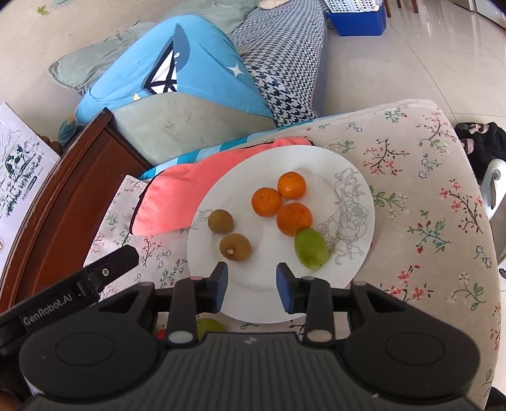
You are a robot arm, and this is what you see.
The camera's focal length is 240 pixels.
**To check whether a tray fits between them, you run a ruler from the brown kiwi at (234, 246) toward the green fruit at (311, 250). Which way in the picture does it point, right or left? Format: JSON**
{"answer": "right"}

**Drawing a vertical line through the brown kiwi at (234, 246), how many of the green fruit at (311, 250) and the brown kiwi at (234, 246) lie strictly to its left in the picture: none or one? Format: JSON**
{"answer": "none"}

